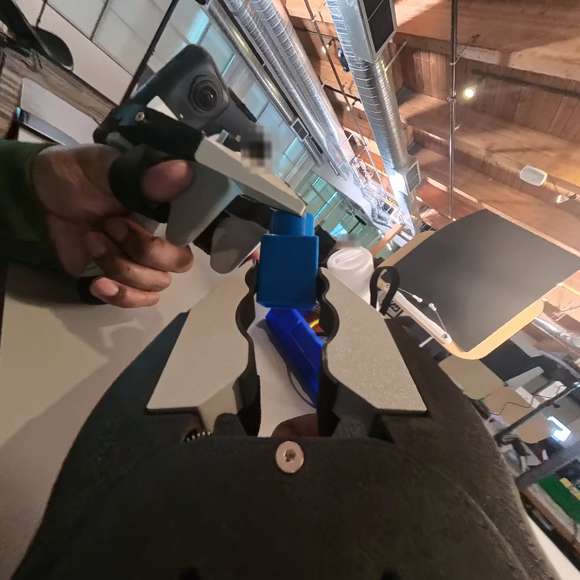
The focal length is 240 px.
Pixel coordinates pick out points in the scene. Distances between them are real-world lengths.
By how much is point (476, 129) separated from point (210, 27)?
17.009ft

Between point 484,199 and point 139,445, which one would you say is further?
point 484,199

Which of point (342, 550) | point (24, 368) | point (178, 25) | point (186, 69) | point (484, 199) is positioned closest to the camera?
point (342, 550)

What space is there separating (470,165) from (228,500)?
550.0cm

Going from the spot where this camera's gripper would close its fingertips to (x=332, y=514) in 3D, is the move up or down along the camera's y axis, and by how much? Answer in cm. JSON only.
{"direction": "down", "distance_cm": 5.5}

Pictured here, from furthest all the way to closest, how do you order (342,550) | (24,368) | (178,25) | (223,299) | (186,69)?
1. (178,25)
2. (186,69)
3. (24,368)
4. (223,299)
5. (342,550)

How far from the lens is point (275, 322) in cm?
35.0

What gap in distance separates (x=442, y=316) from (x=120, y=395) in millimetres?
696

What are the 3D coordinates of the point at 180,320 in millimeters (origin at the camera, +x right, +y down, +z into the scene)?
(-40, 11, 90)

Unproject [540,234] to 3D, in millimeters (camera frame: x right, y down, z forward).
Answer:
(3632, -799, 3527)

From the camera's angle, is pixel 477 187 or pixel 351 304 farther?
pixel 477 187

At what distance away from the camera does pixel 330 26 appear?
144.35 inches

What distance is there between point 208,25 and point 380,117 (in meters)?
4.156

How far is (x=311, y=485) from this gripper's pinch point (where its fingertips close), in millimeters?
118

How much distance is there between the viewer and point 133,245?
0.155 m

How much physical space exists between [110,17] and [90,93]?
4.279 ft

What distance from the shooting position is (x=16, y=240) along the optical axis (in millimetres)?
163

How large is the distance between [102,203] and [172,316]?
11.3 centimetres

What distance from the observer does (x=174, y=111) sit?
0.192 metres

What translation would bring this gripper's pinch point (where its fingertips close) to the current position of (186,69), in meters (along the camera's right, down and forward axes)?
(-0.075, -0.148, 0.029)

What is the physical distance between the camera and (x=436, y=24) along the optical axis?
2.366m

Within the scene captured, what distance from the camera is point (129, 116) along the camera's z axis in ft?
0.448

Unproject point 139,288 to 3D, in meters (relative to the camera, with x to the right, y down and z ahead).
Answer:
(-0.106, -0.001, 0.171)

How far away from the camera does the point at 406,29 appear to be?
253.5 centimetres

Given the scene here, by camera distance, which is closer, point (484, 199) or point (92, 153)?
point (92, 153)

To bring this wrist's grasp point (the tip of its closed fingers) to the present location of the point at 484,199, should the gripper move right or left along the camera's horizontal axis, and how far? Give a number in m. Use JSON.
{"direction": "right", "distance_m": 3.178}

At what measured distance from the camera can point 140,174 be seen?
130mm
